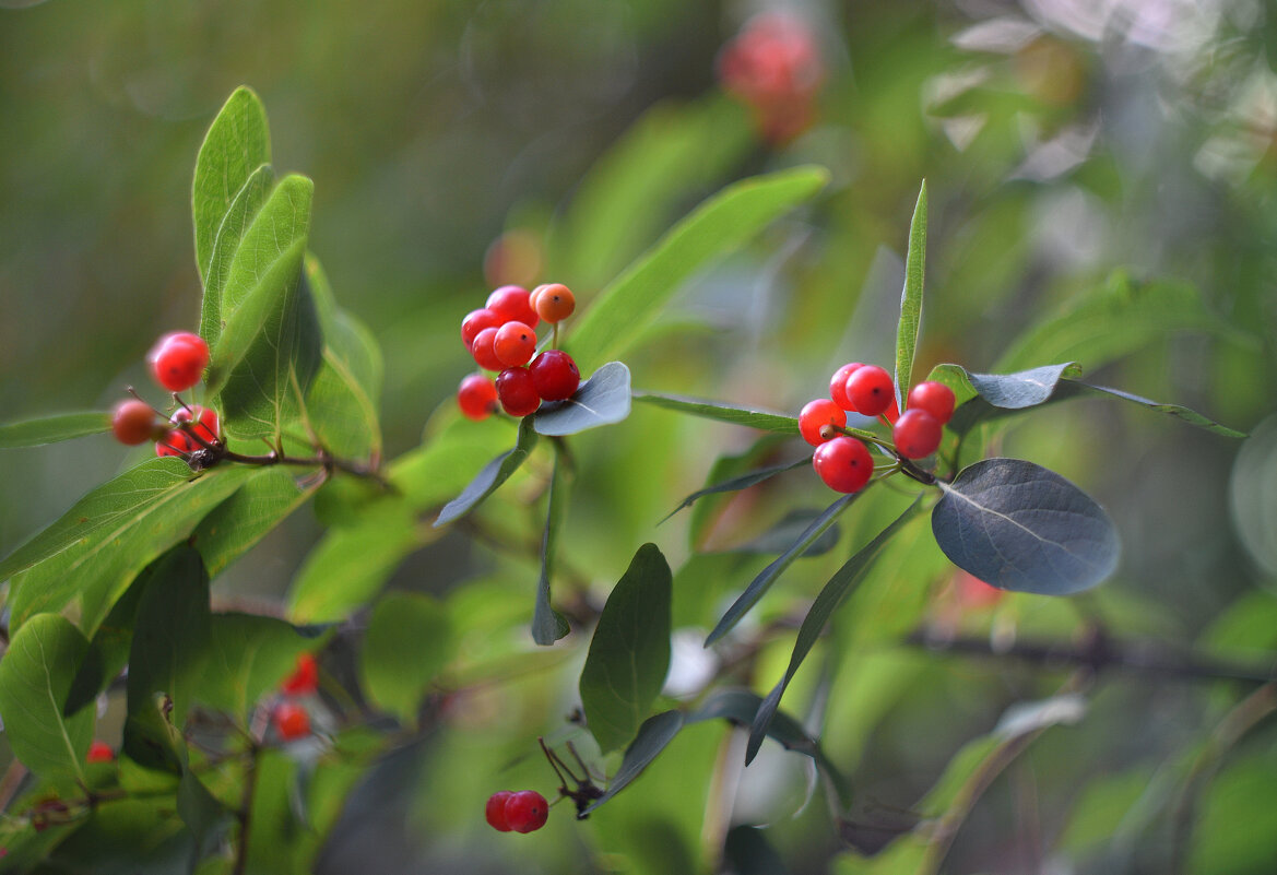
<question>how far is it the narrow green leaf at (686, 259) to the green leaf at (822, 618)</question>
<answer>6.5 cm</answer>
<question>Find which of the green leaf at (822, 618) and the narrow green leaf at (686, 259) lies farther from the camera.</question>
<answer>The narrow green leaf</answer>
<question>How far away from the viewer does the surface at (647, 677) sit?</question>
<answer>14.4 cm</answer>
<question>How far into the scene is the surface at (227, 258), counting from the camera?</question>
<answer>14.1 cm</answer>
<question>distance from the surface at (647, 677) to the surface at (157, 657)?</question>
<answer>6.4 cm</answer>
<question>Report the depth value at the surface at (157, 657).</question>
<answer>14.9 cm</answer>
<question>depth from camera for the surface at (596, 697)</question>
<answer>14.4 cm</answer>
